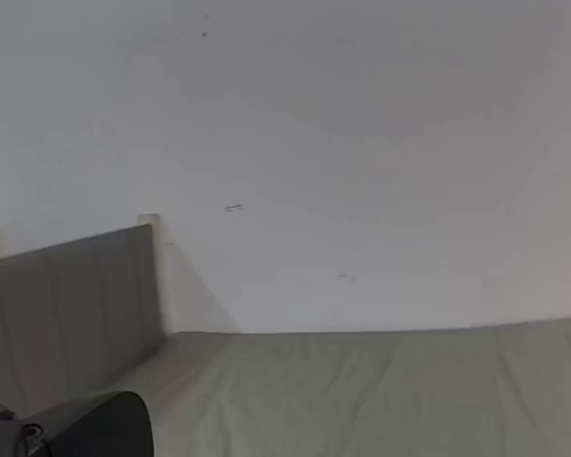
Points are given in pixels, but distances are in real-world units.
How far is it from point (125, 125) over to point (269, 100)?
around 49.1cm
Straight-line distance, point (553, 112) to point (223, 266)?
around 110.0cm
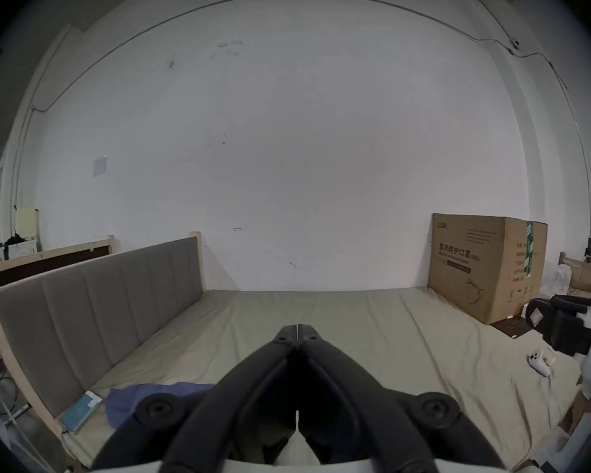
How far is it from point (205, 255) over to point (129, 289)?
around 65.2cm
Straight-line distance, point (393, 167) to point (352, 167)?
around 26.7cm
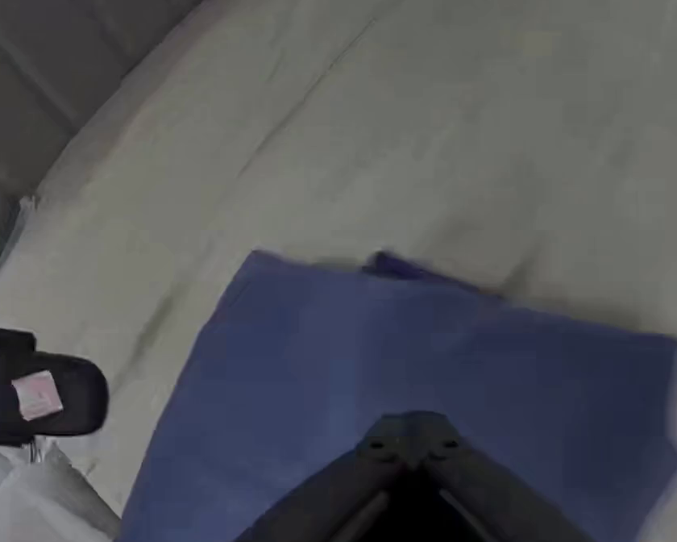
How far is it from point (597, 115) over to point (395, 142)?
around 14.1cm
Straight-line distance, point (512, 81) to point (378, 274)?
around 17.5cm
